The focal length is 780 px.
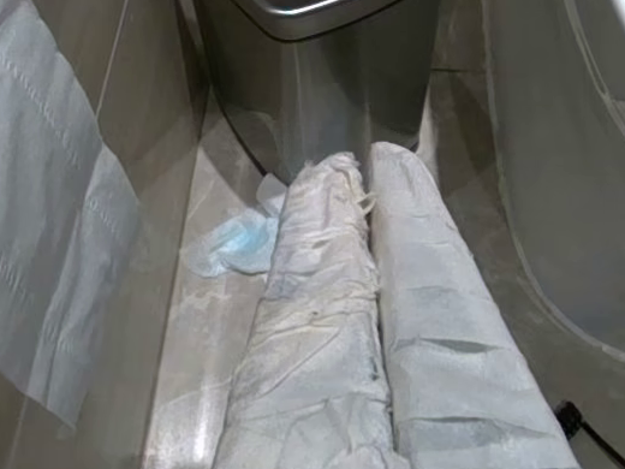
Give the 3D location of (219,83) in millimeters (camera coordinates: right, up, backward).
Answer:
(-93, 150, -769)

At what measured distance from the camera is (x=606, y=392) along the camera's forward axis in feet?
2.298

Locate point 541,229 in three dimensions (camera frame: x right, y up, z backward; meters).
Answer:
(0.198, 0.005, -0.683)

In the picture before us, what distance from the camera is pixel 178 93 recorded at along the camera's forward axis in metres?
0.751

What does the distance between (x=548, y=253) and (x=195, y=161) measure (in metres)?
0.371

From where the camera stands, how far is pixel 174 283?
2.533 feet

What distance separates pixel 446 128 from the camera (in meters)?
0.843

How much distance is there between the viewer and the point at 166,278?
757 millimetres

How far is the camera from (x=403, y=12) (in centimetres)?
61.7

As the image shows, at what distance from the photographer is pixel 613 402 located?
69.7 cm

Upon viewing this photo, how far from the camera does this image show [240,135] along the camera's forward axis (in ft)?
2.652

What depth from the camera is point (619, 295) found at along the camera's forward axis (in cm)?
59.6

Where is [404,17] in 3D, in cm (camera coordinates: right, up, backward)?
(7.3, 17.5, -62.4)
